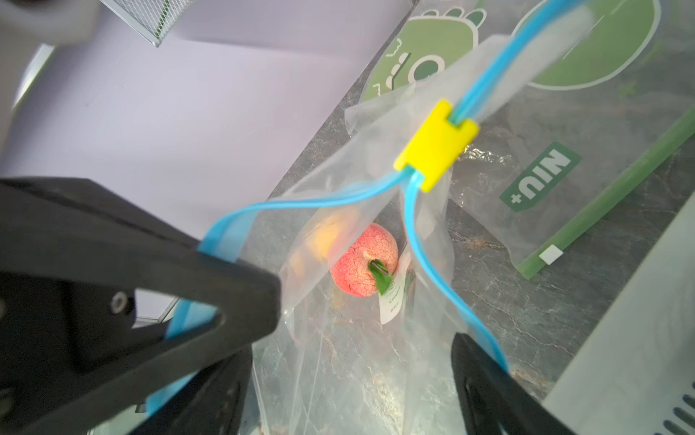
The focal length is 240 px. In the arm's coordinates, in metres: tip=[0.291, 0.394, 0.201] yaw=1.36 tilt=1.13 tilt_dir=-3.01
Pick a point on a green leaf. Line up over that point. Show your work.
Green leaf: pixel (382, 277)
Spot straight below the gripper: (468, 366)
Offset right in the image ≈ -0.067 m
Offset up in the image ≈ 0.082 m
Image right, in the arm's axes = (cos(yaw), sin(yaw)) = (cos(1.36), sin(1.36)) = (0.209, 0.978)
Image up, in the arm's axes = (-sin(yaw), cos(yaw)) = (-0.978, 0.209)
Move = offset right × image right + offset up × image up = -0.067 × (0.209, 0.978) + 0.082 × (-0.978, 0.209) = (-0.094, -0.048) m
Goal = tip + move = (0.291, 0.394) + (-0.094, -0.048) = (0.197, 0.346) m
Length of the move = √((-0.094)² + (-0.048)²) = 0.106 m
Already lined up (within 0.02 m)? 0.106 ≥ 0.02, so no
